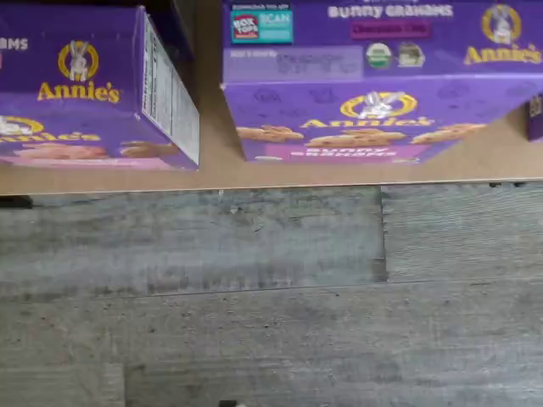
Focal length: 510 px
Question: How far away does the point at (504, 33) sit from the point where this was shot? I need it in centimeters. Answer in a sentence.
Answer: Looking through the camera, the point at (504, 33) is about 20.7cm away.

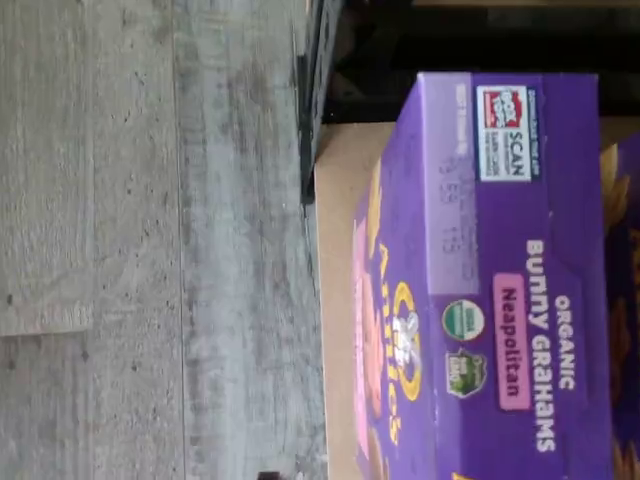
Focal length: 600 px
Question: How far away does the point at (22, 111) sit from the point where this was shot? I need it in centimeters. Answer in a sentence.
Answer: Looking through the camera, the point at (22, 111) is about 42.0cm away.

